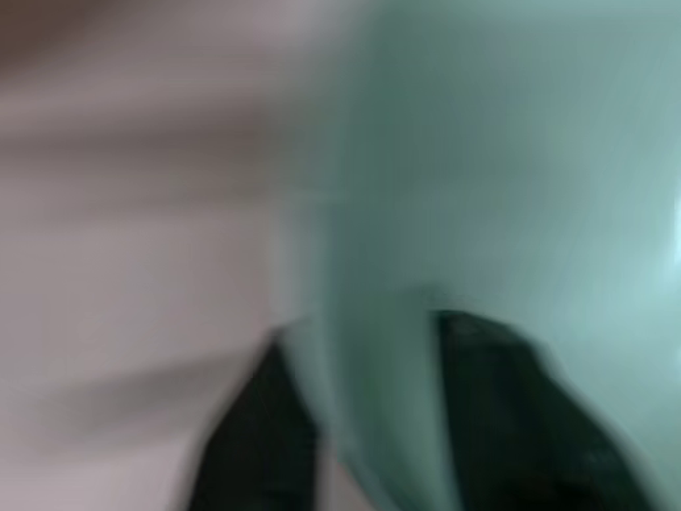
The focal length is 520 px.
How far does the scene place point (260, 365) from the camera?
0.247 ft

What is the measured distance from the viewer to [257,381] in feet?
0.238

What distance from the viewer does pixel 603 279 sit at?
0.112m

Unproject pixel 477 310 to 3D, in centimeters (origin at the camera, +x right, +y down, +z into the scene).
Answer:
(2.7, 1.1, 10.1)

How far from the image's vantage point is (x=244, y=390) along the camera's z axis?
0.236 ft

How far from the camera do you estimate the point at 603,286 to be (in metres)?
0.112

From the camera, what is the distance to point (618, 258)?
11.2cm

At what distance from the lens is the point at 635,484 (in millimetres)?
62

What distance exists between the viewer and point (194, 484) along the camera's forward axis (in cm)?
6.2

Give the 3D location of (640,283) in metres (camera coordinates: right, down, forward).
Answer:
(0.066, 0.006, 0.114)

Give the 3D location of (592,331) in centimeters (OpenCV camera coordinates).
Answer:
(5.6, 1.7, 11.4)

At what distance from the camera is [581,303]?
0.112 metres
